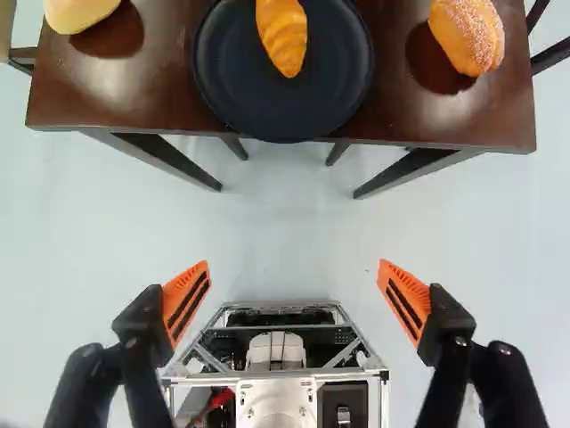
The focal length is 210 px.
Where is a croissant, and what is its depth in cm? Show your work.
Location: (283, 37)
Edges: (260, 39), (306, 39)
Apparent size = 306 - 260 = 46 px
Physical size ~ 6.2 cm
Depth = focal length * physical size / apparent size = 210 * 6.2 / 46 = 28.3 cm
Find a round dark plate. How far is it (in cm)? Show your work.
Location: (343, 85)
Edges: (196, 71), (369, 71)
Apparent size = 369 - 196 = 173 px
Physical size ~ 24.6 cm
Depth = focal length * physical size / apparent size = 210 * 24.6 / 173 = 29.9 cm
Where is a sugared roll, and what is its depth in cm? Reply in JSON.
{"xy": [471, 34], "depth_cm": 27.5}
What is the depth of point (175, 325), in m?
0.129
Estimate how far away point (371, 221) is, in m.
1.042
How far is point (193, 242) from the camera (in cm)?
100.6
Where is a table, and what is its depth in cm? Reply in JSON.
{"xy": [117, 99], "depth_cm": 30.6}
